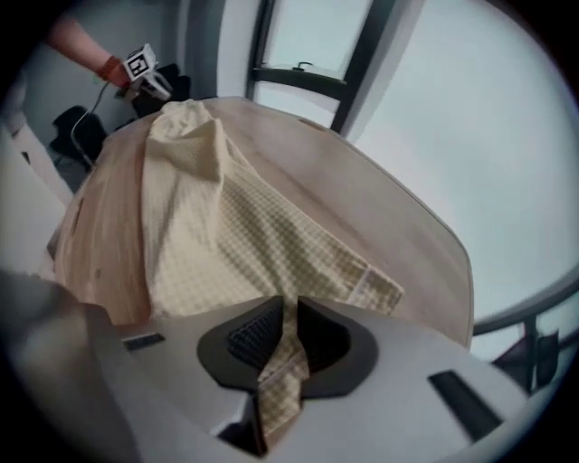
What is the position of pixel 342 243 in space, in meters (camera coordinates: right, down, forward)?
(0.061, 0.018, 0.153)

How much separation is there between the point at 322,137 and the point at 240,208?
346 millimetres

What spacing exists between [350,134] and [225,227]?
0.82 meters

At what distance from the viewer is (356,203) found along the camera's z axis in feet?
0.67

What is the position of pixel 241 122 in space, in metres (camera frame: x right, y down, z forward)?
(-0.146, -0.317, 0.333)

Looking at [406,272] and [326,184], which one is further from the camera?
[326,184]

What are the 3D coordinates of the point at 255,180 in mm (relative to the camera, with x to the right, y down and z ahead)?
(-50, -70, 188)

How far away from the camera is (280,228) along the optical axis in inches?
5.79

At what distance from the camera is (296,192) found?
0.19 m

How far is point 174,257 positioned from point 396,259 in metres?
0.26

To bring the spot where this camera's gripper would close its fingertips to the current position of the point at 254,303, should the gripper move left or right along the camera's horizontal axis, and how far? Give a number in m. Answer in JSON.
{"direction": "left", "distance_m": 0.020}

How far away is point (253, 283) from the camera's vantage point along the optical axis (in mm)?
113

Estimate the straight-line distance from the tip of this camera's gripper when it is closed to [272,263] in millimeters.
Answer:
30

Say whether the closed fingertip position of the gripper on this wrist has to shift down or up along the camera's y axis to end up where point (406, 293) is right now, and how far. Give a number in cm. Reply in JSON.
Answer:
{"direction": "down", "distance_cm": 2.9}

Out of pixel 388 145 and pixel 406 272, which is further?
pixel 388 145

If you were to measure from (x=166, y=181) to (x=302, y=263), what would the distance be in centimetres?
23.5

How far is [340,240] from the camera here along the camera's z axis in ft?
0.52

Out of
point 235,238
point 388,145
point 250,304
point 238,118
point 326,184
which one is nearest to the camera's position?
point 250,304

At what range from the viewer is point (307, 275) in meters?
0.13

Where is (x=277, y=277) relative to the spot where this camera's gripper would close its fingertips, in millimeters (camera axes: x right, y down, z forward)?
(-5, -7, 18)

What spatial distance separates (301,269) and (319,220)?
0.229ft

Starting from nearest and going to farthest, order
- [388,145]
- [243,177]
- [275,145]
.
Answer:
1. [243,177]
2. [275,145]
3. [388,145]

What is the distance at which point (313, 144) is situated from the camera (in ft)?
1.01

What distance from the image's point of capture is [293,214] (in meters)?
0.16

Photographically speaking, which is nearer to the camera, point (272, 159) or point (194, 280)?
point (194, 280)

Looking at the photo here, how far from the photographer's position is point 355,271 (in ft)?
0.46
